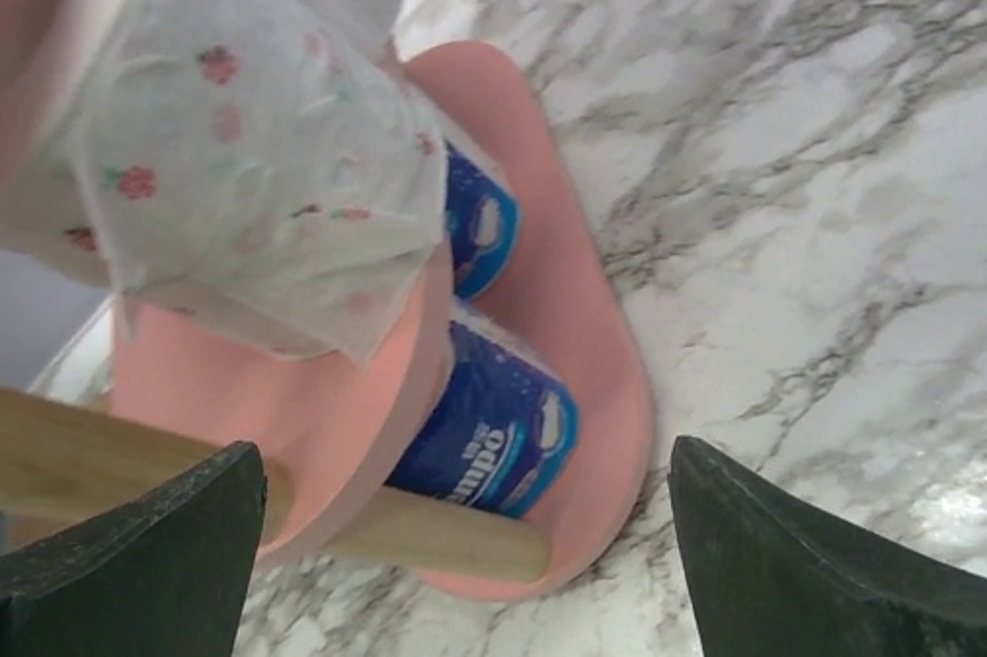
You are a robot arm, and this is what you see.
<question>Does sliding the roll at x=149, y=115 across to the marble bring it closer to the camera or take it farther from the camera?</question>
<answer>farther</answer>
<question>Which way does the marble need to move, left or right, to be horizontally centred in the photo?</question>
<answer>left</answer>
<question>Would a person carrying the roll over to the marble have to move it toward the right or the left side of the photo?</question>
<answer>right</answer>
